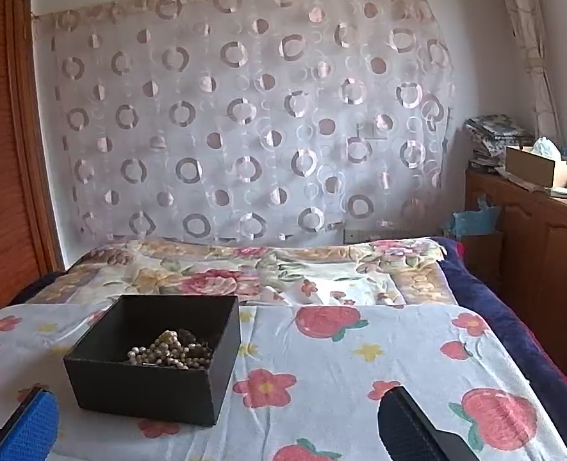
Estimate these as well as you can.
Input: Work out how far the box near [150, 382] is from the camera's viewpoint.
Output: Around 26.9 cm
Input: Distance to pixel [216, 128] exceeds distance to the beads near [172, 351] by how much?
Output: Around 175.1 cm
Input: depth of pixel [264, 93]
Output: Around 203.5 cm
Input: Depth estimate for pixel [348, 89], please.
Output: Around 202.2 cm
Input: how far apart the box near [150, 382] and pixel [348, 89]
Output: Around 201.4 cm
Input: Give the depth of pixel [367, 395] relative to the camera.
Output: Around 31.2 cm
